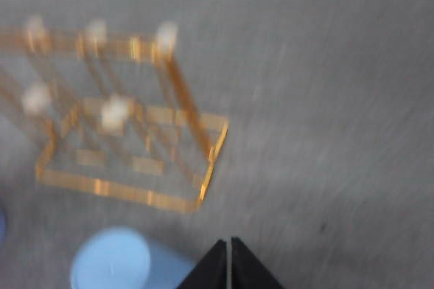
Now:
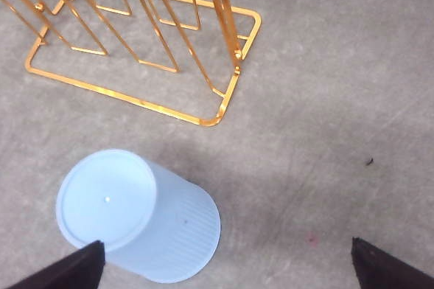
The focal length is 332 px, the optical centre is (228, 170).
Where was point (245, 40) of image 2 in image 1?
[216, 141]
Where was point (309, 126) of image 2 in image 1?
[272, 202]
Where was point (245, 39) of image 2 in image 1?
[217, 140]
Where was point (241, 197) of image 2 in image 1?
hidden
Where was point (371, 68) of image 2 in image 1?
[315, 155]
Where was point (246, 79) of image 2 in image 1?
[219, 170]
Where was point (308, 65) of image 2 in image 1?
[267, 155]
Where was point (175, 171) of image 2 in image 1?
[165, 249]
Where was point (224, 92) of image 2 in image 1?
[202, 181]
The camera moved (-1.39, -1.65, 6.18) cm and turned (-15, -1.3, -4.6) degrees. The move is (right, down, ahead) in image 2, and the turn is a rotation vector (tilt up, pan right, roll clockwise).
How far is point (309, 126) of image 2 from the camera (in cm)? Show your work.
Same point in image 1: (272, 202)
Lens distortion: small
With the camera's turn undone = (272, 202) rotated by (15, 1.3, 4.6) degrees = (281, 118)
Disparity in x = 281 − 309 = -28 px
Pixels from centre = 281 − 228 = 53 px
Depth = (focal length × move right − pixels from centre × move ahead) / disparity = (332 × (-1.39) − 53 × 6.18) / (-28) = (-461.48 − 327.54) / (-28) = -789.02 / (-28) = 28.2 cm
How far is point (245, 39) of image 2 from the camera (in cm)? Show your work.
Same point in image 1: (217, 140)
Lens distortion: small
With the camera's turn undone = (217, 140) rotated by (15, 1.3, 4.6) degrees = (230, 48)
Disparity in x = 230 − 245 = -15 px
Pixels from centre = 230 − 228 = 2 px
Depth = (focal length × move right − pixels from centre × move ahead) / disparity = (332 × (-1.39) − 2 × 6.18) / (-15) = (-461.48 − 12.36) / (-15) = -473.84 / (-15) = 31.6 cm
